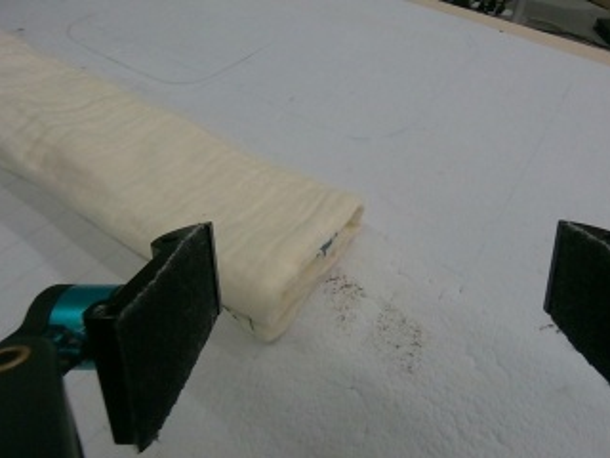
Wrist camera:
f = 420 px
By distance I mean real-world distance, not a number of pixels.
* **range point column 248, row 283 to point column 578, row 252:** 107 mm
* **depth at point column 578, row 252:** 85 mm
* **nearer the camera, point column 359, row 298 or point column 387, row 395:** Point column 387, row 395
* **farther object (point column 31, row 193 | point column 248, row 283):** Point column 31, row 193
